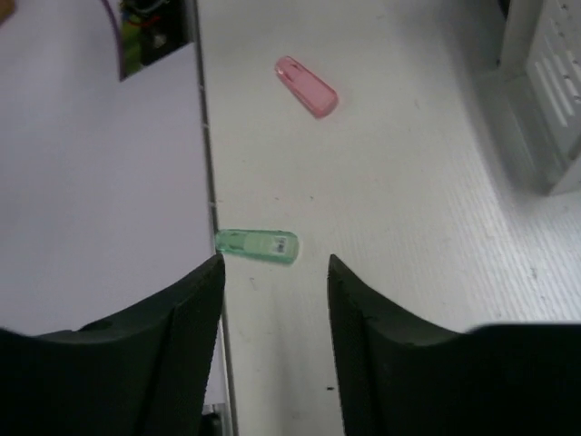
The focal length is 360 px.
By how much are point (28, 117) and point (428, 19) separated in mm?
576

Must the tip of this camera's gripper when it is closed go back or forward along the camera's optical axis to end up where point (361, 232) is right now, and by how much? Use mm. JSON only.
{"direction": "forward", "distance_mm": 148}

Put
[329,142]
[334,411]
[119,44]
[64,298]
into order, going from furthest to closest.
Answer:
1. [119,44]
2. [64,298]
3. [329,142]
4. [334,411]

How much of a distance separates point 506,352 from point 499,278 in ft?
0.84

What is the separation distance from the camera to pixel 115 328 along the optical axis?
7.4 cm

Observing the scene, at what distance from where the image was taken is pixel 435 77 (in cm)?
30.5

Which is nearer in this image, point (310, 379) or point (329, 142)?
point (310, 379)

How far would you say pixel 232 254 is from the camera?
0.34 m

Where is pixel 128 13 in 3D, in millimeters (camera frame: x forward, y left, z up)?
(489, 226, 292)

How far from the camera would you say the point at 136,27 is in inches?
18.99

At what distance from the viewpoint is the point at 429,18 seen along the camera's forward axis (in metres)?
0.32

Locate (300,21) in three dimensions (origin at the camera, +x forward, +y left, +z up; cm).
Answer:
(37.8, -1.1, 21.6)

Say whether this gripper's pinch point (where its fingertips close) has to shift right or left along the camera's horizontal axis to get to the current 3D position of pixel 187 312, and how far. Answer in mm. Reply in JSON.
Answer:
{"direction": "left", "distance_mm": 21}

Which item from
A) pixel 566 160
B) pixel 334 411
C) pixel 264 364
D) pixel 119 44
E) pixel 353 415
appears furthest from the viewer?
pixel 119 44

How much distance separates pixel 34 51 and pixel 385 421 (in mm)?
752

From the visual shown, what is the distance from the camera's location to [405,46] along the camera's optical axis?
12.71 inches

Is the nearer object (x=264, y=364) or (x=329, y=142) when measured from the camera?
(x=264, y=364)

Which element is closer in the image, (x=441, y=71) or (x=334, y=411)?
(x=334, y=411)

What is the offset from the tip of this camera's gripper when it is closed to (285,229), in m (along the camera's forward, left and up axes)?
(0.176, -0.001, 0.011)

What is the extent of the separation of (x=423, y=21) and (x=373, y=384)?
35.1cm

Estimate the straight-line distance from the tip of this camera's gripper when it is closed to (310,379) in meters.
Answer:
0.17

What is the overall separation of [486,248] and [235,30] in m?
0.36

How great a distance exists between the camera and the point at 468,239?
264 millimetres

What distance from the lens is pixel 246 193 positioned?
35.2 cm

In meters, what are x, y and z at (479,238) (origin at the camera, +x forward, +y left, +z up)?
(0.262, -0.140, -0.011)

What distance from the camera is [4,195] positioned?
0.52 metres

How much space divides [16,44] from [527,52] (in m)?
0.77
